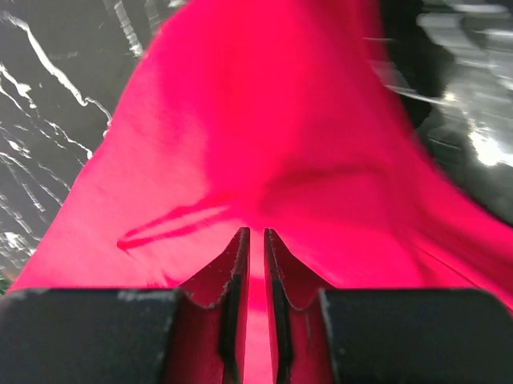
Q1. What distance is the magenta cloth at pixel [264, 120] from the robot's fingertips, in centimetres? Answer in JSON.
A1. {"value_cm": 5.4}

